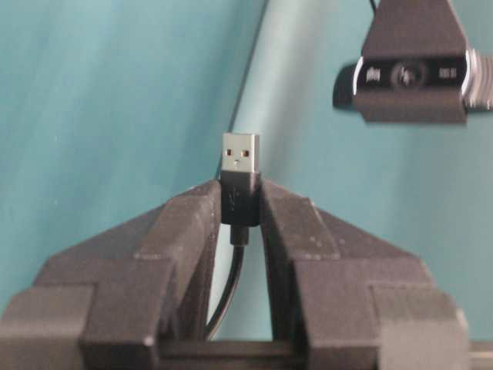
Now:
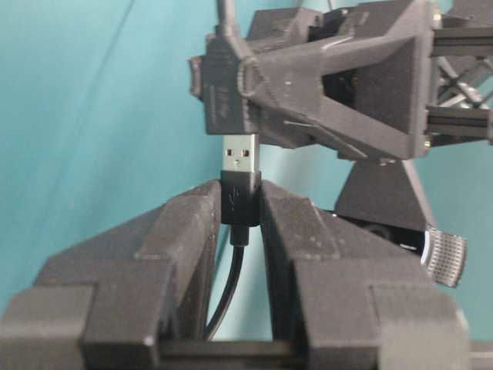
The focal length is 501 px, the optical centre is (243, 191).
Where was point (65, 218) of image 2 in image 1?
[72, 101]
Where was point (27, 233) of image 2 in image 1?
[33, 111]
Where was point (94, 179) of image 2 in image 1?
[100, 61]
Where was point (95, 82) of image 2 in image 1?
out of view
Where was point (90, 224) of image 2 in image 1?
[98, 112]
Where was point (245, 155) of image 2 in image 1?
moved
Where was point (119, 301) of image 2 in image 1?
on the gripper
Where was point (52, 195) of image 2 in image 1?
[57, 72]
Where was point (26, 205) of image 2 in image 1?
[30, 78]
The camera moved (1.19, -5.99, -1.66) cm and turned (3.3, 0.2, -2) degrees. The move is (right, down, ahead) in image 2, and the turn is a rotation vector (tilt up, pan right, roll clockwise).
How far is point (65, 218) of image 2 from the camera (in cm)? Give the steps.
In image 1: (72, 101)
Lens distortion: small
Without the rotation = (72, 101) rotated by (-3.3, -0.2, 2) degrees = (74, 125)
Disparity in y = 125 − 218 = -93 px
Pixels from centre = 125 − 191 = -66 px
Depth = (focal length × move down − pixels from centre × move ahead) ÷ disparity = (501 × (-5.99) − (-66) × (-1.66)) ÷ (-93) = (-3000.99 − 109.56) ÷ (-93) = -3110.55 ÷ (-93) = 33.4 cm
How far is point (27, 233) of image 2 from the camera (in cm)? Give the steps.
In image 1: (33, 111)
Lens distortion: small
Without the rotation = (33, 111) rotated by (-3.3, -0.2, 2) degrees = (35, 133)
Disparity in y = 133 − 233 = -100 px
Pixels from centre = 133 − 191 = -58 px
Depth = (focal length × move down − pixels from centre × move ahead) ÷ disparity = (501 × (-5.99) − (-58) × (-1.66)) ÷ (-100) = (-3000.99 − 96.28) ÷ (-100) = -3097.27 ÷ (-100) = 31.0 cm
